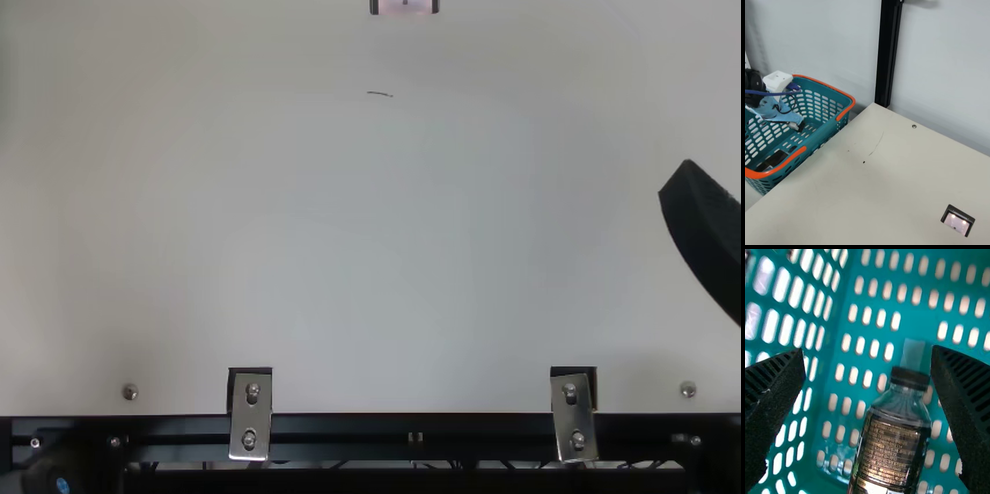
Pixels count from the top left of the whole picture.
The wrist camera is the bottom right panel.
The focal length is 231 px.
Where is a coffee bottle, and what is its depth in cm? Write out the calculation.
Position in the image: (892, 449)
Edges: (862, 430), (926, 445)
Span in the image = sqrt((926 - 862)**2 + (445 - 430)**2) = 66 px
Real span ~ 6.2 cm
Depth = focal length * real span / span in the image = 231 * 6.2 / 66 = 21.7 cm
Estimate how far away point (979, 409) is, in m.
0.088
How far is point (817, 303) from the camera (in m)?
0.250
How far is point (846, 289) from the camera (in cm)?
28.8
